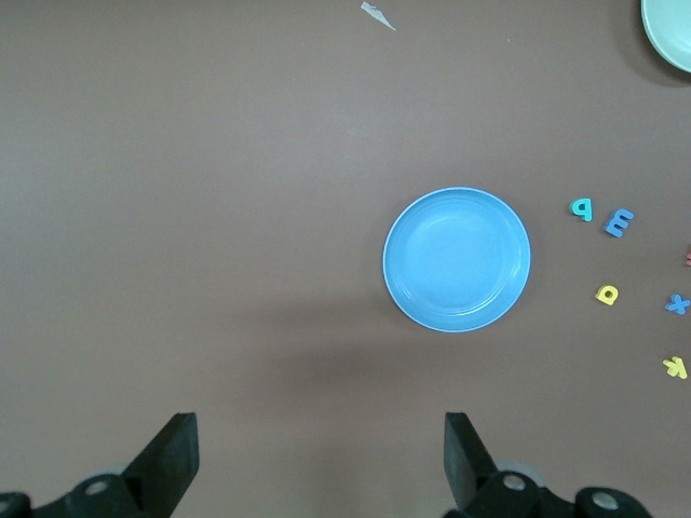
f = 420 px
The camera depth at the blue plate near (x=457, y=248) is 57.4 cm.
The span of the blue plate near (x=457, y=248) from edge to edge is 19.4 cm.
